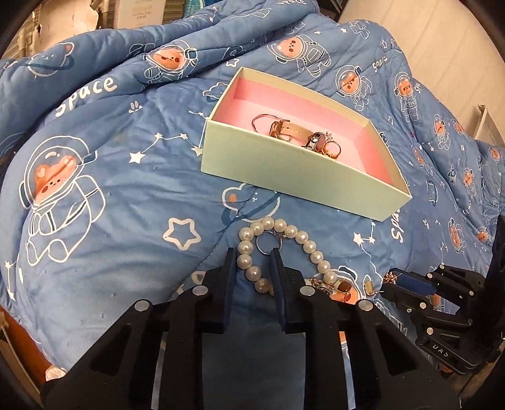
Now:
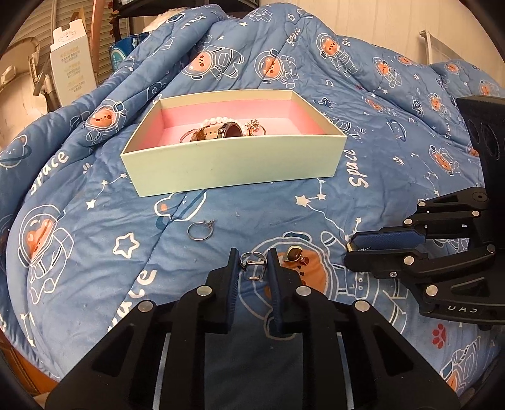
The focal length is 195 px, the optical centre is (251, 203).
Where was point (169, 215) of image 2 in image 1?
[236, 210]
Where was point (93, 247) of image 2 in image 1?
[134, 220]
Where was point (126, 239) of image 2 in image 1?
[184, 226]
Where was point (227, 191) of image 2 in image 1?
[300, 205]
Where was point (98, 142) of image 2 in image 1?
[155, 83]
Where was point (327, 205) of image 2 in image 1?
[373, 250]
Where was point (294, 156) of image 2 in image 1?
[368, 197]
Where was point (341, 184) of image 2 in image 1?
[385, 232]
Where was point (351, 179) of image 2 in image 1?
[392, 230]
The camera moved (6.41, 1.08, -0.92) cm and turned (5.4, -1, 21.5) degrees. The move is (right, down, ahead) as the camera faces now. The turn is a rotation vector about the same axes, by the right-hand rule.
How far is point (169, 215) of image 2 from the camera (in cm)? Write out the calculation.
Match in image 1: (236, 210)
Lens distortion: too large to triangulate
Depth by eye ≈ 14.8 cm
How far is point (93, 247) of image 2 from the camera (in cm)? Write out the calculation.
Match in image 1: (134, 220)
Lens distortion: too large to triangulate
Depth by eye ≈ 11.3 cm
